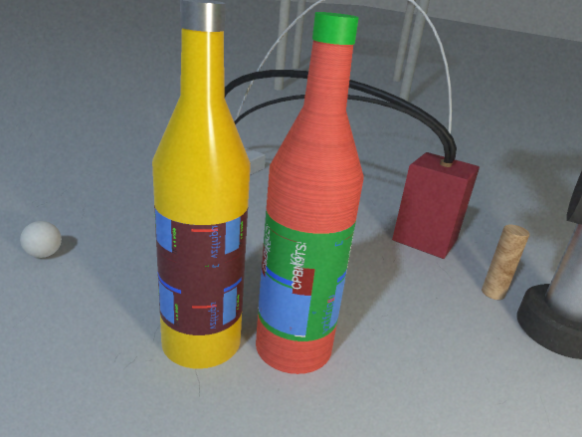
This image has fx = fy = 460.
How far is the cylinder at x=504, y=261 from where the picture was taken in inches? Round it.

~21 in

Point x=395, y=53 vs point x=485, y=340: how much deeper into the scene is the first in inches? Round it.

~75 in

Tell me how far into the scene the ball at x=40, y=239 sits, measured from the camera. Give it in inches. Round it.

~21 in

